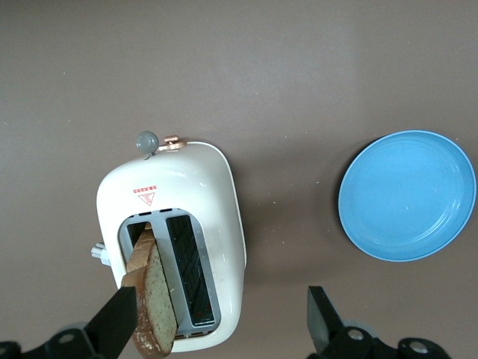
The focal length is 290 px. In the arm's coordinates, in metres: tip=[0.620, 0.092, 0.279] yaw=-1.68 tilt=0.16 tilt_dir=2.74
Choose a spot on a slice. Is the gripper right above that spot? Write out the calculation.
Slice: pixel (153, 299)
Where the gripper would land: (243, 178)
Offset right in the picture ≈ -0.075 m
Offset up in the picture ≈ -0.067 m
Picture right, in the arm's axes = (cos(yaw), sin(yaw)) = (cos(-1.68), sin(-1.68)) = (-0.109, -0.994)
Picture up, in the arm's axes = (-sin(yaw), cos(yaw)) = (0.994, -0.109)
Move = offset right * picture right + offset up * picture up = -0.075 * (-0.109, -0.994) + (-0.067) * (0.994, -0.109) = (-0.058, 0.082) m
New position = tip + move = (0.620, 0.092) + (-0.058, 0.082) = (0.562, 0.174) m
Distance to move = sqrt((-0.058)^2 + 0.082^2) = 0.100 m
Lined up (within 0.02 m)? 0.100 >= 0.02, so no
